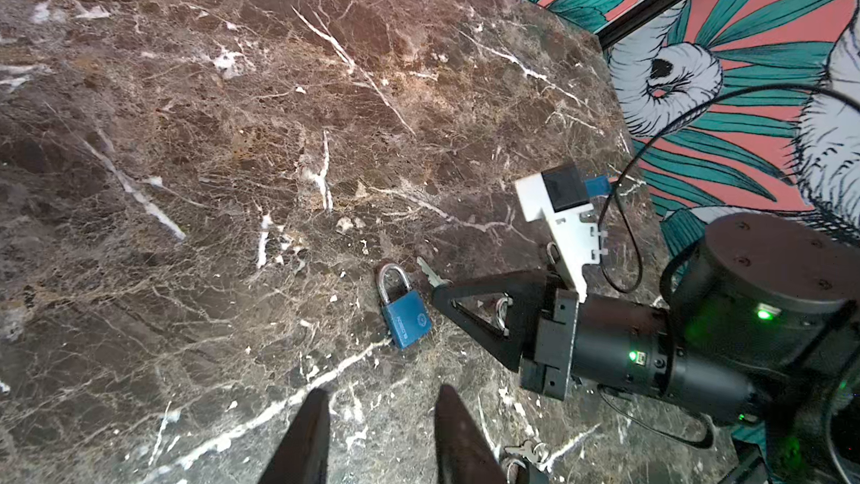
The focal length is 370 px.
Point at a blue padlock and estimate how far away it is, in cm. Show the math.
Position in the image: (404, 312)
Opposite edges: (381, 312), (419, 296)
Size in pixels = √((419 − 381)² + (312 − 296)²) = 41 px
True size ≈ 3.6 cm
Distance from the camera = focal length × true size ÷ size in pixels = 370 × 3.6 ÷ 41 = 32.5 cm
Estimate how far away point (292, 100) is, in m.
0.327
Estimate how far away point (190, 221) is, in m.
0.256
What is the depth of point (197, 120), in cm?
27.8
